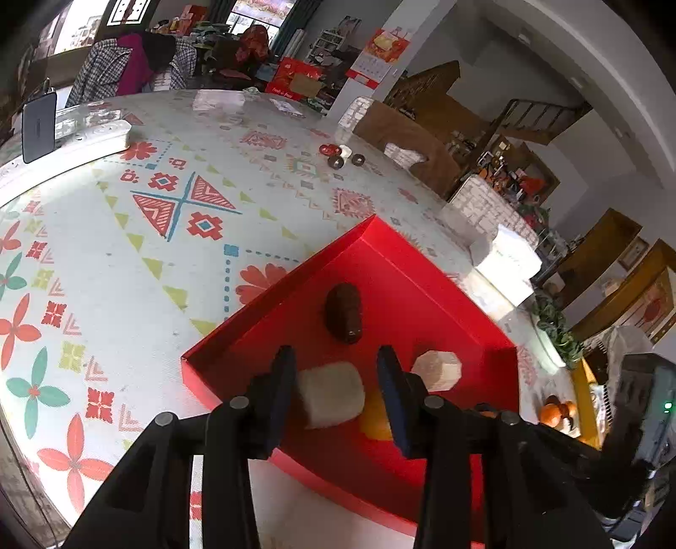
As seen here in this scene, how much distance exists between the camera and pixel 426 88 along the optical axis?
308.8cm

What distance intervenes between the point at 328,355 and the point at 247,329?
55 millimetres

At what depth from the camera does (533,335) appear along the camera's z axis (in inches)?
16.30

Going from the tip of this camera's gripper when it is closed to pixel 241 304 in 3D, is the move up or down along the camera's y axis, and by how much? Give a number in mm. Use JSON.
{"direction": "up", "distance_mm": 22}

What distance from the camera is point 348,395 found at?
108mm

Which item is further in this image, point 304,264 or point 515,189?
point 515,189

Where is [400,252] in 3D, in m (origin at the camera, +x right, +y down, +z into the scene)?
(0.068, -0.035, 0.270)

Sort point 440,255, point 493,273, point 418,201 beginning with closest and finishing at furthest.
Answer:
1. point 440,255
2. point 493,273
3. point 418,201

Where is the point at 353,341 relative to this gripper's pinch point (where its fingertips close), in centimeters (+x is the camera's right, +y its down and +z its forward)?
(1.2, 0.4, 4.3)

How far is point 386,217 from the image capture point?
0.365 meters

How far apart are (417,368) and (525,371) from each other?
0.264 meters

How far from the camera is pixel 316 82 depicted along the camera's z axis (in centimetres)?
197.5

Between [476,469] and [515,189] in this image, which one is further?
[515,189]

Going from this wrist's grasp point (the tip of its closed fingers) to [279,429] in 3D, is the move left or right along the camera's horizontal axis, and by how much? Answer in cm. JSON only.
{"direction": "left", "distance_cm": 1.8}

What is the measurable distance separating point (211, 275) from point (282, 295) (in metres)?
0.053

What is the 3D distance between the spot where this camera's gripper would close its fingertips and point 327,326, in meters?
0.053

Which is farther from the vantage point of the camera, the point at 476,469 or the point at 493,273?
the point at 493,273

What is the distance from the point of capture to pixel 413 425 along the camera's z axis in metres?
0.068

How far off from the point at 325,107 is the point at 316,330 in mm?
2720

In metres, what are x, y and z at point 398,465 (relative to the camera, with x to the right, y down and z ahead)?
(0.040, 0.116, 0.135)

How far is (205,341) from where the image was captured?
0.332ft

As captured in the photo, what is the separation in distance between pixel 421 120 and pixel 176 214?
3.868 m

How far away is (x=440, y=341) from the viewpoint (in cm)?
23.8

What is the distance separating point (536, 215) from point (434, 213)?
2.673 meters

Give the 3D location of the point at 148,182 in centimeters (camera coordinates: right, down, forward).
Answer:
(-17.9, -9.7, 18.5)

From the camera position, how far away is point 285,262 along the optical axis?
209mm

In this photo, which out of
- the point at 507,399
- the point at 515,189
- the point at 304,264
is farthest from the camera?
the point at 515,189
